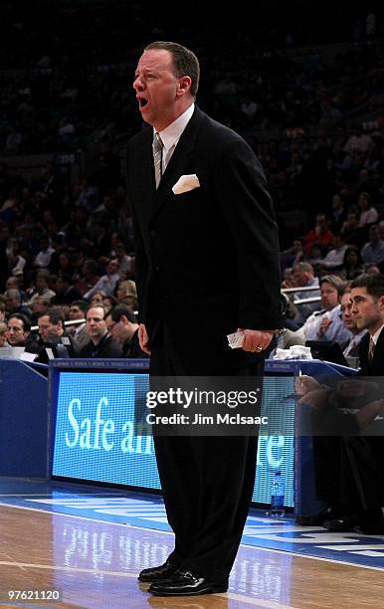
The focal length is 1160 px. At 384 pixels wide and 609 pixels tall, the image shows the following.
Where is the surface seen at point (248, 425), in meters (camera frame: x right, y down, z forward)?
(0.20, 0.44, 4.18)

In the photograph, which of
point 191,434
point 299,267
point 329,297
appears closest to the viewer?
point 191,434

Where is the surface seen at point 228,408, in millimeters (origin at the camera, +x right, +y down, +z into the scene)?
(132, 377, 4203)

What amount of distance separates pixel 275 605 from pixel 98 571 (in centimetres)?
90

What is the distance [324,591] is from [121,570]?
2.74ft

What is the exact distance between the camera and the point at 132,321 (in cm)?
1030

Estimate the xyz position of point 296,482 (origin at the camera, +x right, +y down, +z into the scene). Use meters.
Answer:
(0.62, 1.05, 6.87)

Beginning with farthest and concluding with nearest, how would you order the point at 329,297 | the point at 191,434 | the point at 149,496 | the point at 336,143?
1. the point at 336,143
2. the point at 329,297
3. the point at 149,496
4. the point at 191,434

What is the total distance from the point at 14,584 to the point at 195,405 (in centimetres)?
89

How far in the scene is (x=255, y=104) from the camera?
21406mm

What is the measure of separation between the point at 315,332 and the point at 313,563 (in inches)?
216

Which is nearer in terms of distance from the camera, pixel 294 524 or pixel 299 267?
pixel 294 524

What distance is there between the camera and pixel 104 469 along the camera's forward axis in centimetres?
832

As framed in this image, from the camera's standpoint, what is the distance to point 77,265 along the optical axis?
17688 mm

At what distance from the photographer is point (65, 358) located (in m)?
8.83

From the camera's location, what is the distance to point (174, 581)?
13.0ft

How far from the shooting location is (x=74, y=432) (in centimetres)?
859

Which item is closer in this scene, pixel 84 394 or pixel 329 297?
pixel 84 394

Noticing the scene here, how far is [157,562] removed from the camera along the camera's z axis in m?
4.83

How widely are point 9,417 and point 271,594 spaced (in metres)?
5.45

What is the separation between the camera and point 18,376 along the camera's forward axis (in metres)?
9.22

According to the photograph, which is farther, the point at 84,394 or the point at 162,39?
the point at 162,39

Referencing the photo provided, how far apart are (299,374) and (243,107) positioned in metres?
15.0
